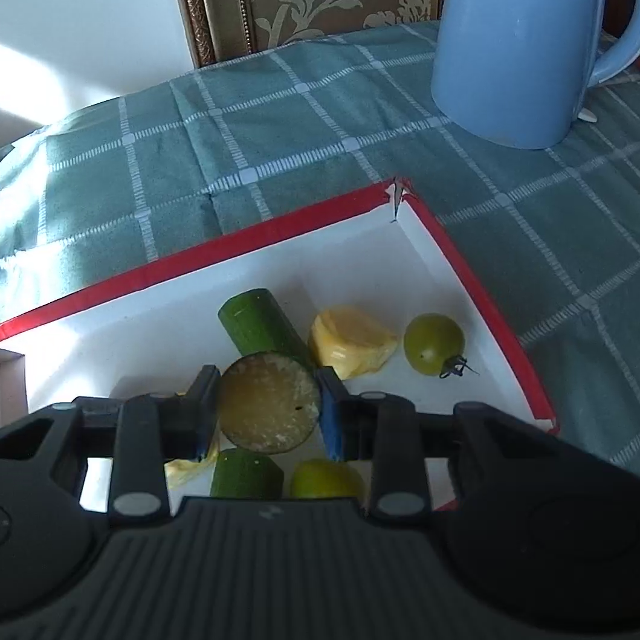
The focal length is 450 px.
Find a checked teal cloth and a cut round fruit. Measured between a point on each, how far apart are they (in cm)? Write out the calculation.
Checked teal cloth: at (617, 246), depth ≈ 27.8 cm
Cut round fruit: at (269, 399), depth ≈ 12.9 cm
Gap across the image ≈ 28.2 cm
Depth gap = 27.8 - 12.9 = 14.9 cm
Straight-line distance = √(gap across the image² + depth gap²) = √(28.2² + 14.9²) = 31.9 cm
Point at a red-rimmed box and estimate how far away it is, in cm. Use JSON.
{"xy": [373, 249], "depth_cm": 29.5}
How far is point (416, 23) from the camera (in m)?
0.49
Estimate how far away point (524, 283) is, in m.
0.27
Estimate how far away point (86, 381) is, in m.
0.26
